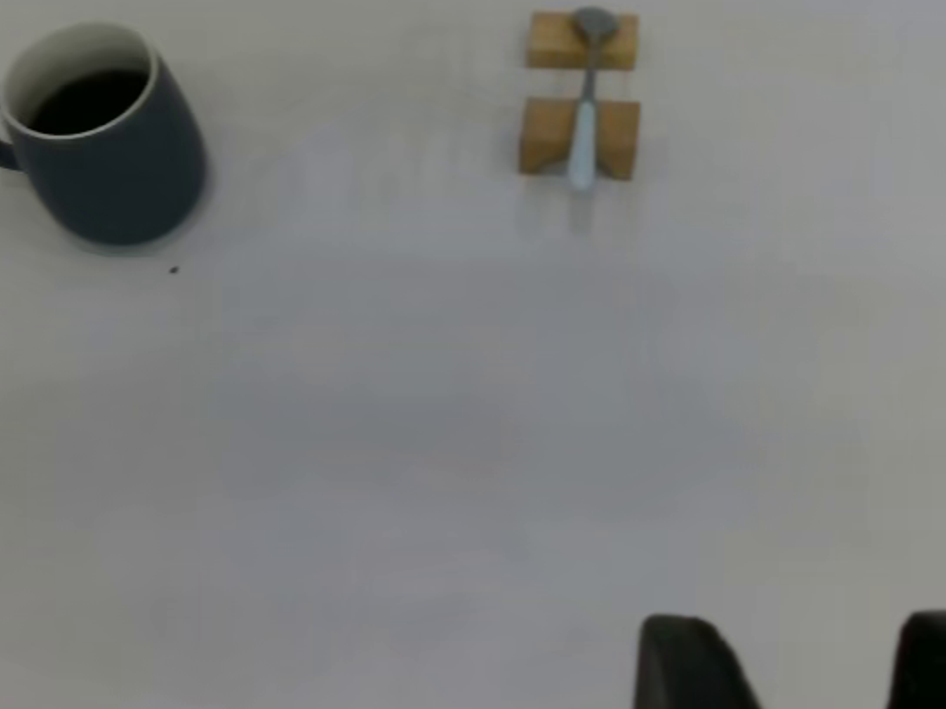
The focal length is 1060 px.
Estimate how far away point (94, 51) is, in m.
0.552
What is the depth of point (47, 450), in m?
0.528
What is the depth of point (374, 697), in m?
0.458
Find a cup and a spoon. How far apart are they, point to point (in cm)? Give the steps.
Cup: at (120, 157), depth ~ 52.4 cm
Spoon: at (585, 120), depth ~ 54.1 cm
Gap in the image plane ~ 23.3 cm
Depth gap = 54.1 - 52.4 = 1.7 cm
Total distance = sqrt(gap in the image plane**2 + depth gap**2) = sqrt(23.3**2 + 1.7**2) = 23.4 cm
